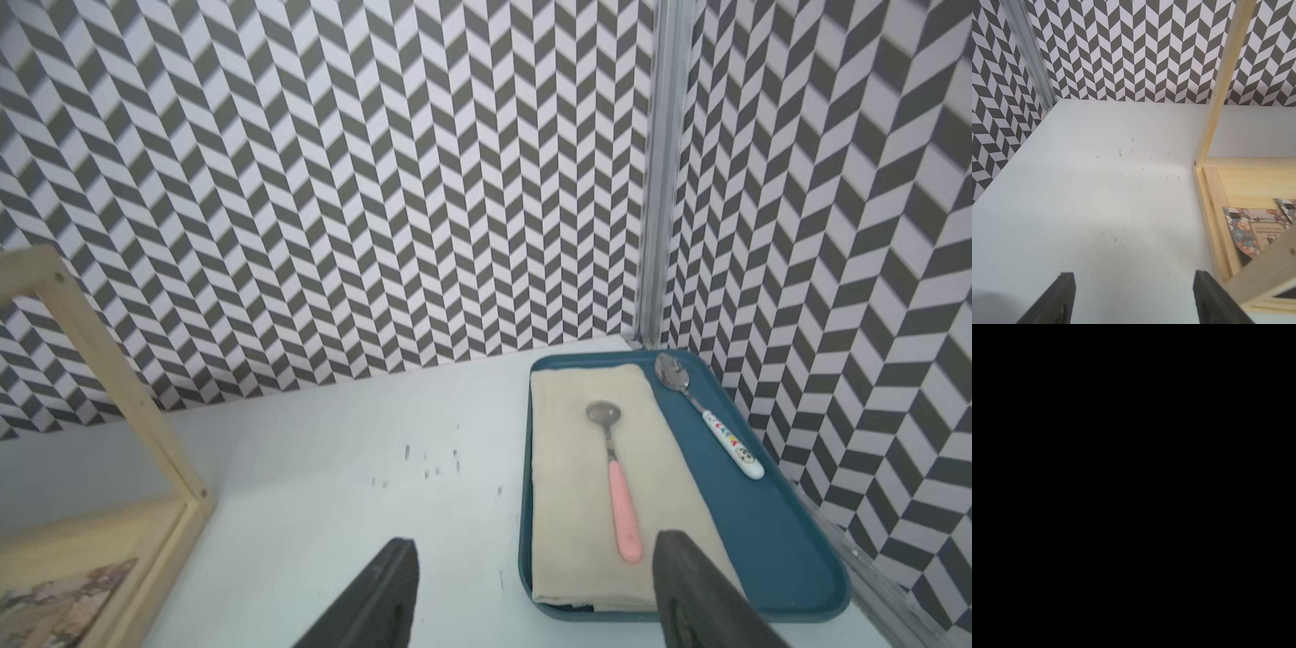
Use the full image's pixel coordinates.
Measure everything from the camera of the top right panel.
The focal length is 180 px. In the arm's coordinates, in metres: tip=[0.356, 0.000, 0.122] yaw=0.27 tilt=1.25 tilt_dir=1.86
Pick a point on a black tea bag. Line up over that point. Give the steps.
Black tea bag: at (1243, 232)
Going straight down, the gripper lands at: (1130, 315)
Error right in the picture ≈ 0.133 m
Error up in the picture ≈ 0.072 m
Picture right, in the arm's axes = (cos(yaw), sin(yaw)) = (cos(0.27), sin(0.27)) = (0.964, 0.267)
Picture up, in the arm's axes = (-sin(yaw), cos(yaw)) = (-0.267, 0.964)
Move = error right · picture right + error up · picture up = 0.133 · (0.964, 0.267) + 0.072 · (-0.267, 0.964) = (0.109, 0.105) m
New position = tip + move = (0.356, 0.000) + (0.109, 0.105) = (0.465, 0.105) m
Distance to move = √(0.109² + 0.105²) = 0.151 m
Lined up already (within 0.02 m)? 0.151 ≥ 0.02, so no
